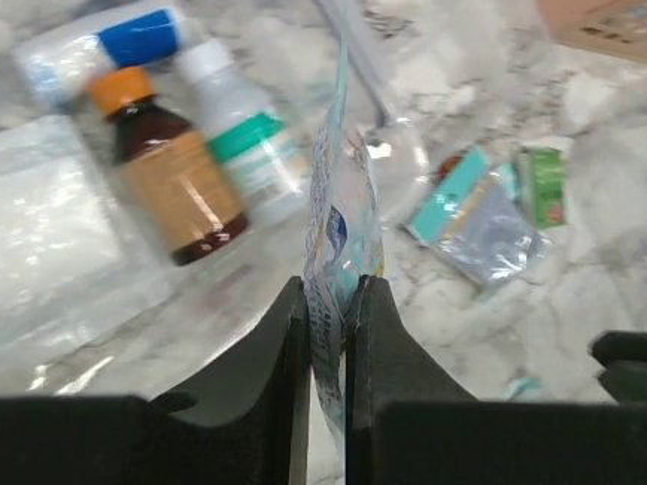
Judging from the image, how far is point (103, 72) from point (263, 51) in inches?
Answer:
Straight line: 4 inches.
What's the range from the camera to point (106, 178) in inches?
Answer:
About 13 inches from the camera.
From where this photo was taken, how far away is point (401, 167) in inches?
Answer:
Approximately 15 inches.
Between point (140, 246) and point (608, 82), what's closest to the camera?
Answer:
Point (140, 246), I think.
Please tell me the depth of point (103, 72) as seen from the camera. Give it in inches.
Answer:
11 inches.
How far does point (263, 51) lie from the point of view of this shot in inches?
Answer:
Around 14 inches.
